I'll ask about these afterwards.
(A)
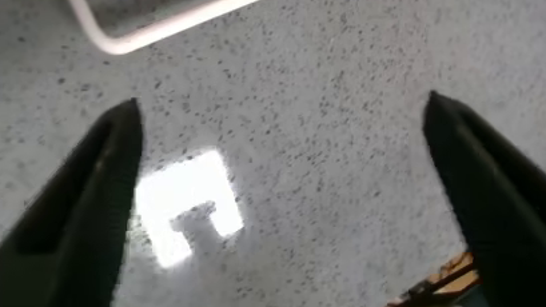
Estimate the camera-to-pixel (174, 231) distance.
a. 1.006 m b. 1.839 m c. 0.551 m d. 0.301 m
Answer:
d
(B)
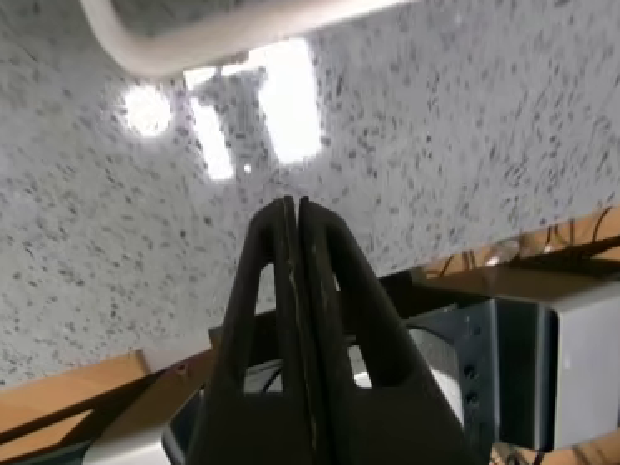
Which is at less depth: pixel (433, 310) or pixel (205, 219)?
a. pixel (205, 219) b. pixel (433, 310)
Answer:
a
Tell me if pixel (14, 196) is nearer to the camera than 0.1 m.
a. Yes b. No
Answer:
b
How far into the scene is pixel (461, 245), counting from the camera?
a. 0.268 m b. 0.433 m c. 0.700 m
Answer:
a
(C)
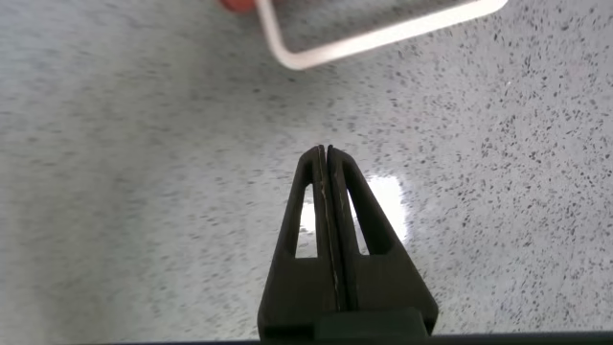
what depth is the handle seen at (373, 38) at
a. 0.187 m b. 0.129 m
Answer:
a
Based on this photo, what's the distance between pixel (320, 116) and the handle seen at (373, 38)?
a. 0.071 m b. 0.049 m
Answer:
a
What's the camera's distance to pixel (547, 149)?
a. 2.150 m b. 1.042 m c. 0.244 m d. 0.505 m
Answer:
c
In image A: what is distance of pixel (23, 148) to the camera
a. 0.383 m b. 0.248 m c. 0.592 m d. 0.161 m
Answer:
b
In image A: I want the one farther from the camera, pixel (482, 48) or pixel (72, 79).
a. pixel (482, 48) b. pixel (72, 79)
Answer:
a
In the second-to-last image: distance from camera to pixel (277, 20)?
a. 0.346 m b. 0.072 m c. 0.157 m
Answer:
c
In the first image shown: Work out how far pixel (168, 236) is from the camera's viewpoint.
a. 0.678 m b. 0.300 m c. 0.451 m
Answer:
b
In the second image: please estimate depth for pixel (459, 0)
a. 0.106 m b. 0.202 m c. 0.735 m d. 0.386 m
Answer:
b
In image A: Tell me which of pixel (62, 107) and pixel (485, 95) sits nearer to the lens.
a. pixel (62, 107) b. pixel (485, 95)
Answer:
a
